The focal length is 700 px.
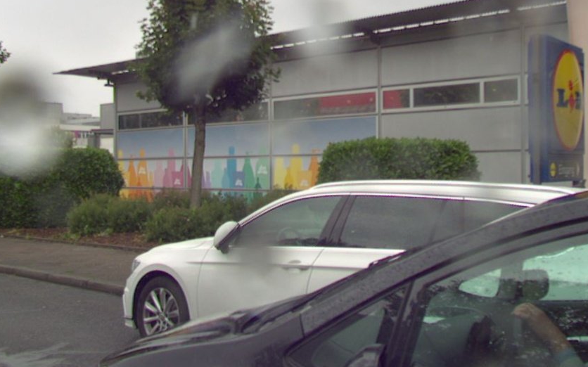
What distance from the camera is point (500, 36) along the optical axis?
16.3m

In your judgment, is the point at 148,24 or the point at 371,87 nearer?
the point at 148,24

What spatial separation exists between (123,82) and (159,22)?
37.0 feet

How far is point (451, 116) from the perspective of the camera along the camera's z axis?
1710 cm

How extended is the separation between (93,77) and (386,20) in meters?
13.4

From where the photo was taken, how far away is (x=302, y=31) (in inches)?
716

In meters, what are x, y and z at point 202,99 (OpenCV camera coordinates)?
(-1.95, -1.75, 14.84)

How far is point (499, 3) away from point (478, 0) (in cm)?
74

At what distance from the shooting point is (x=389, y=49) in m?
18.1

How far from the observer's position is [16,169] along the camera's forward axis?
656 inches

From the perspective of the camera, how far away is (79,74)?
2522 cm

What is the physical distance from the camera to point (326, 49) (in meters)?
19.3

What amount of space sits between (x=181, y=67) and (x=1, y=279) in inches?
220

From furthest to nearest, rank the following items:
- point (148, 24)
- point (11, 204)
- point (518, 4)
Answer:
point (11, 204) > point (518, 4) > point (148, 24)

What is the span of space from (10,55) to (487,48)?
51.5 feet

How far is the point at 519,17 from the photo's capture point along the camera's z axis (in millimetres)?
15880

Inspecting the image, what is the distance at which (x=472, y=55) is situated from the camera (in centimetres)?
1668

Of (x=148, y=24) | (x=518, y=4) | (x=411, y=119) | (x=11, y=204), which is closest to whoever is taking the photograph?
(x=148, y=24)

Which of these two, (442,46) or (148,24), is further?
(442,46)

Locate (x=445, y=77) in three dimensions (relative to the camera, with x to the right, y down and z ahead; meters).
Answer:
(3.66, -2.50, 17.13)

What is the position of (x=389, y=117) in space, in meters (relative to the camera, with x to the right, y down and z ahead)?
(2.43, -1.66, 18.16)

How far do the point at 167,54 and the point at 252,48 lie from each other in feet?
5.96
